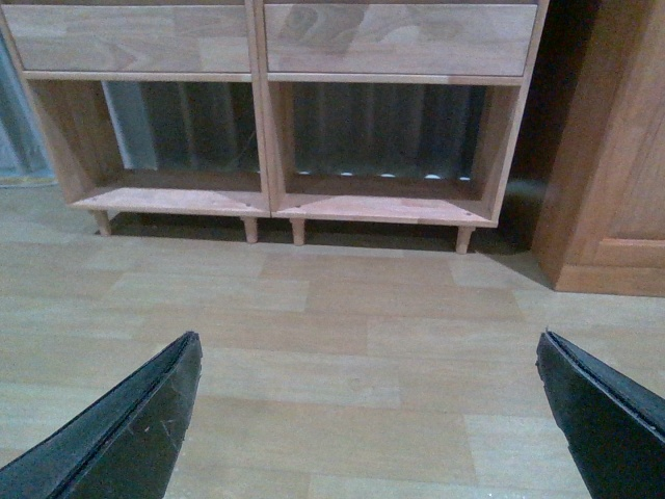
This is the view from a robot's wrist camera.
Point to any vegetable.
The camera can't see the vegetable from here.
